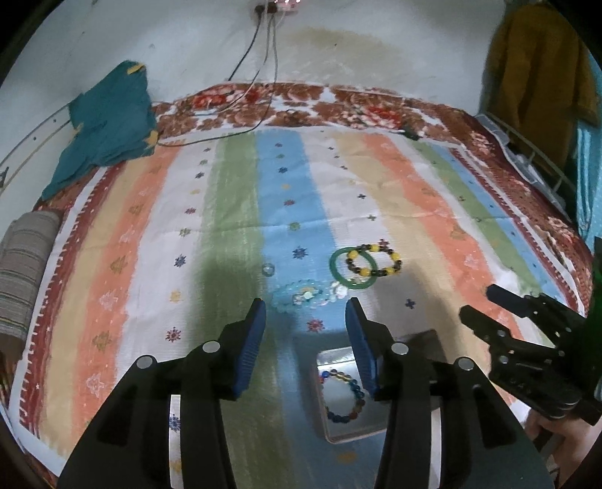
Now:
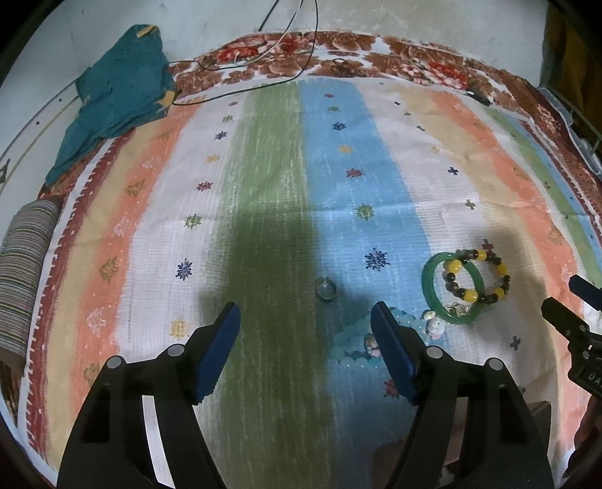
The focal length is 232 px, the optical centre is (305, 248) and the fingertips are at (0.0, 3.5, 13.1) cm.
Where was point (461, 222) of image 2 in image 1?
[362, 229]
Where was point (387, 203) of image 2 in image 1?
[309, 220]
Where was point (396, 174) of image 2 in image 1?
[318, 202]
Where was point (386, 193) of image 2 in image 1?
[310, 214]
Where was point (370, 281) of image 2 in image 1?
[296, 265]
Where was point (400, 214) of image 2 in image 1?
[317, 226]
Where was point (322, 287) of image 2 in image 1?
[266, 268]
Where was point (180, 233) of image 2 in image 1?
[176, 239]
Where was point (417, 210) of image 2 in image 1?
[329, 223]
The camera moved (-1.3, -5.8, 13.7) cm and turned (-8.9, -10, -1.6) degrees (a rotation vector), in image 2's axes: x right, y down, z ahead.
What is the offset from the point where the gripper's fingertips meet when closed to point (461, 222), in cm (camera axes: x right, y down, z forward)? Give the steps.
Match in image 1: (362, 229)
Lens distortion: too large to triangulate
Depth by eye ≈ 22.3 cm
Right of the camera ≈ 18.1 cm
Down from the camera ≈ -3.0 cm
From the fingertips = (right, down, depth) - fingertips = (18.1, -3.0, 22.3) - (0.0, 3.5, 13.1) = (18.1, -6.5, 9.2) cm
Between the fingers? no
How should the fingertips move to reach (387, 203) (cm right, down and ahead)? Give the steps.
Match in image 1: (309, 220)
Lens distortion: too large to triangulate
Depth by eye ≈ 24.2 cm
Right of the camera ≈ 9.1 cm
Down from the camera ≈ -5.0 cm
From the fingertips = (right, down, depth) - fingertips = (9.1, -5.0, 24.2) - (0.0, 3.5, 13.1) = (9.1, -8.5, 11.1) cm
Between the fingers? no
